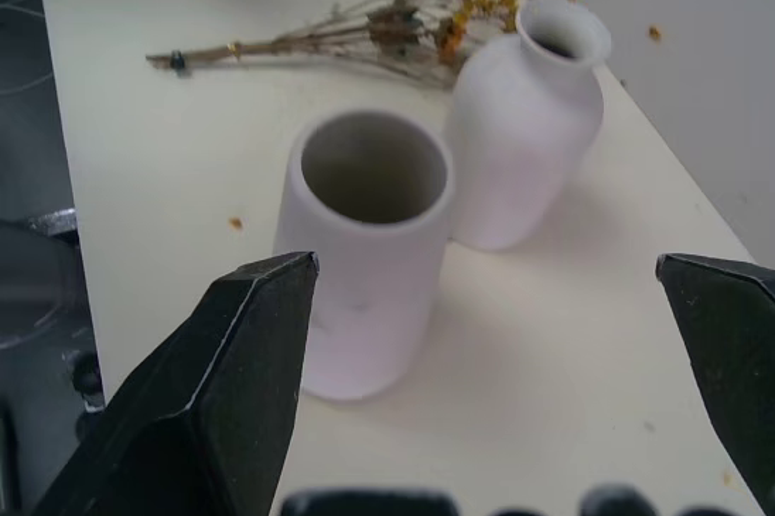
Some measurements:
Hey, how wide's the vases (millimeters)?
64
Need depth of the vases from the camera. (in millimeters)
174
